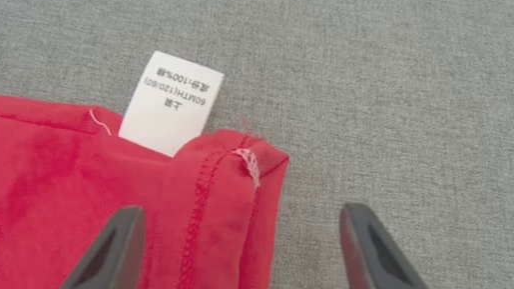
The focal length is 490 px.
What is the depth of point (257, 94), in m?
0.191
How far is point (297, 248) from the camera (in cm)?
16.6
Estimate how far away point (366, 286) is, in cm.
8.9
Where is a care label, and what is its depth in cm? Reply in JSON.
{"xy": [176, 92], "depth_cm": 16.7}
